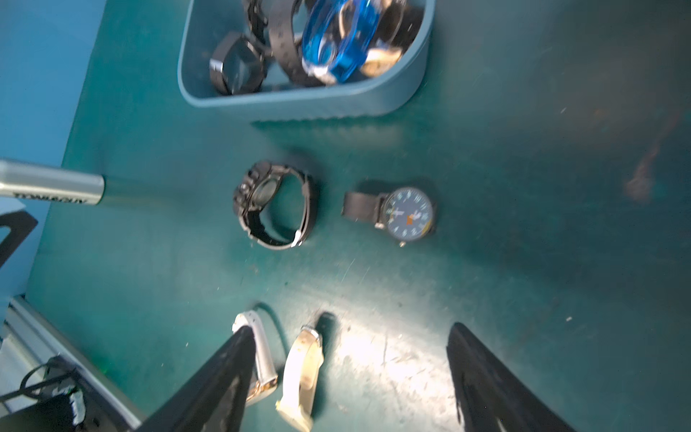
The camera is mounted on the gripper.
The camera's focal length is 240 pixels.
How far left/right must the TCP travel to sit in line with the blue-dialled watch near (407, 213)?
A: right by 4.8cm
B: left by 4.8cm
A
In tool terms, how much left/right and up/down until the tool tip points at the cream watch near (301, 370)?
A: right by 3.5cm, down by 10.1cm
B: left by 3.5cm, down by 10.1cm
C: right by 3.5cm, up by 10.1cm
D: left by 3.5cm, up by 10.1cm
B
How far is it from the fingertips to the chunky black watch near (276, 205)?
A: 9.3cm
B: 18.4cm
B
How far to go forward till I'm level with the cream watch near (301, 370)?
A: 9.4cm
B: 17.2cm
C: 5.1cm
C
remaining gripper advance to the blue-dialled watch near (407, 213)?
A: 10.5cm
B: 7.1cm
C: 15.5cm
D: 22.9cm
A
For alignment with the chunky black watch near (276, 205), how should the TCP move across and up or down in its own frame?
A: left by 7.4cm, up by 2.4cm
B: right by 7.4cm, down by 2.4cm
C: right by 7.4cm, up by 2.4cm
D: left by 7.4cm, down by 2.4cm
D
